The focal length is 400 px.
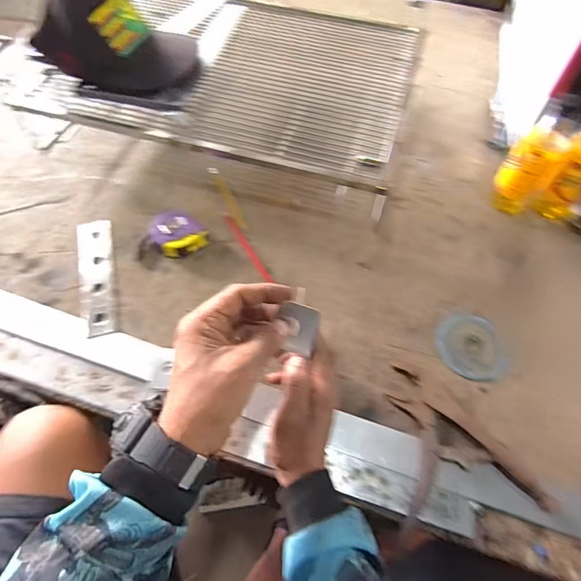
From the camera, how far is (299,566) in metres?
0.338

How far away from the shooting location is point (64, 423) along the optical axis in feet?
1.535

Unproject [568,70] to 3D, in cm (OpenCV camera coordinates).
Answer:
(39.3, -31.1, 56.6)

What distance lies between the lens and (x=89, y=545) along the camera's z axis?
0.789 feet

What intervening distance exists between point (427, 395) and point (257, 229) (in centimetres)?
34.0

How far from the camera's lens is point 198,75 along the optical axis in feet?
2.210

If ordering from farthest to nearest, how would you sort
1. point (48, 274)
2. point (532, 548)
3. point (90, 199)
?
1. point (90, 199)
2. point (48, 274)
3. point (532, 548)

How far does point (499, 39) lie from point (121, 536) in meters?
1.168

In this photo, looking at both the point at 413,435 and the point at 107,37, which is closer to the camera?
the point at 413,435

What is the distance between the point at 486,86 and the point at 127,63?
0.714m

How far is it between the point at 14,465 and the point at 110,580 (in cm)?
24.9

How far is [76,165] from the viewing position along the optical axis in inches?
27.73

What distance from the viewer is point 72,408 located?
0.481 metres

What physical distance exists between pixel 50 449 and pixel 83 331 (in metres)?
0.150

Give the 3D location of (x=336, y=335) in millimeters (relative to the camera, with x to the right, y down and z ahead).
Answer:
(62, 61, 546)

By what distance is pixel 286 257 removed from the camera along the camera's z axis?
60.4cm

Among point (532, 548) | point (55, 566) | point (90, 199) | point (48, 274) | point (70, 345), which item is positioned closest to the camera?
point (55, 566)

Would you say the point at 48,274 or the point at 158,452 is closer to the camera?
the point at 158,452

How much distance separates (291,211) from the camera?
640 millimetres

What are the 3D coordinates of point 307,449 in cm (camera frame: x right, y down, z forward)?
(1.5, 14.8, 37.4)

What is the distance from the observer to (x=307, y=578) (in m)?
0.331

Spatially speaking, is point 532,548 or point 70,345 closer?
point 532,548

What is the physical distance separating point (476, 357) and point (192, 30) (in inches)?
29.33
